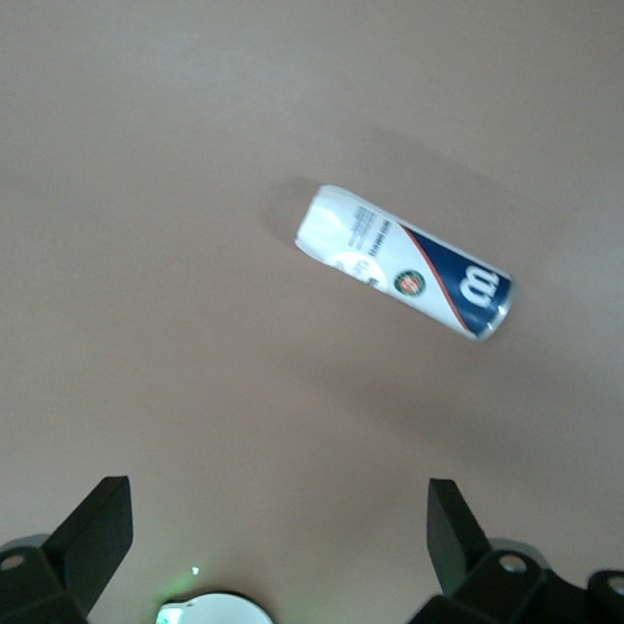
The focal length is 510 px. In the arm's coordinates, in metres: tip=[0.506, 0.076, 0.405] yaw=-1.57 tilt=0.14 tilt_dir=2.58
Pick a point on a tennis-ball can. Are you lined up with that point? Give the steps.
Tennis-ball can: at (403, 260)
Going straight down, the gripper lands at: (329, 296)
Offset right in the picture ~ 0.073 m
Offset up in the picture ~ 0.047 m
Picture right, in the arm's axes = (cos(yaw), sin(yaw)) = (cos(-1.57), sin(-1.57)) = (0.001, -1.000)
Picture up, in the arm's axes = (-sin(yaw), cos(yaw)) = (1.000, 0.001)
Move = offset right * picture right + offset up * picture up = 0.073 * (0.001, -1.000) + 0.047 * (1.000, 0.001) = (0.047, -0.073) m
Goal = tip + move = (0.506, 0.076) + (0.047, -0.073) = (0.553, 0.003) m
Length of the move = sqrt(0.047**2 + (-0.073)**2) = 0.087 m
Lined up (within 0.02 m)? 0.087 >= 0.02, so no
